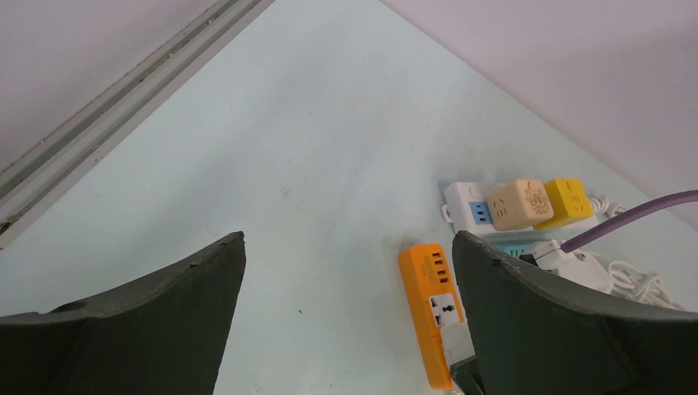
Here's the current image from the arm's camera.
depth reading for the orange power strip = 40.6 cm
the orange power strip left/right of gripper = right
